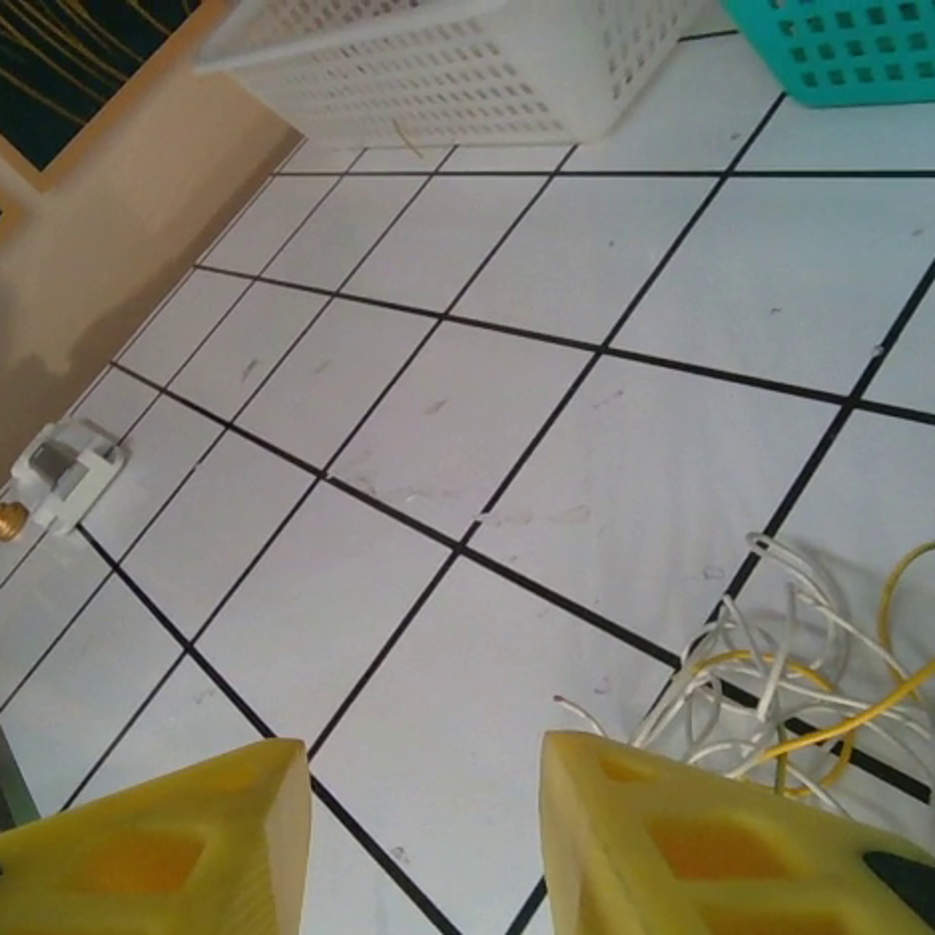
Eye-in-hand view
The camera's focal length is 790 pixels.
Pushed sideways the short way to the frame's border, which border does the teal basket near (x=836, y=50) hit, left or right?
right
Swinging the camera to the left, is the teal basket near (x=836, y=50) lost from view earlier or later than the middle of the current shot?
earlier
